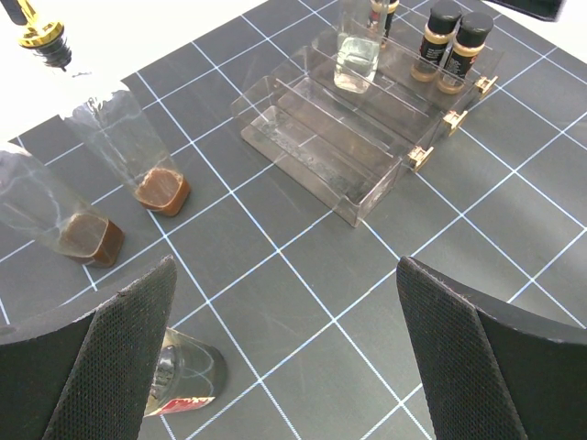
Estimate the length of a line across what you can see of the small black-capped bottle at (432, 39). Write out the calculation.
Physical size ≈ 3.4 cm
Endpoints: (424, 35), (446, 45)
Size in the image = sqrt((446 - 424)^2 + (45 - 35)^2) = 24 px
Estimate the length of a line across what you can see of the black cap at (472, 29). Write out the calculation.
Physical size ≈ 3.5 cm
Endpoints: (460, 25), (487, 34)
Size in the image = sqrt((487 - 460)^2 + (34 - 25)^2) = 28 px
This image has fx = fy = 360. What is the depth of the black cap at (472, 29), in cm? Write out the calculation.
Depth = focal length * physical size / size in the image = 360 * 3.5 / 28 = 45.0 cm
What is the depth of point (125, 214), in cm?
48.5
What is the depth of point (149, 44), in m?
0.59
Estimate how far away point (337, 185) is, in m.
0.48
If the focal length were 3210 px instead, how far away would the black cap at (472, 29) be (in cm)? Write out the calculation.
Depth = focal length * physical size / size in the image = 3210 * 3.5 / 28 = 401.2 cm
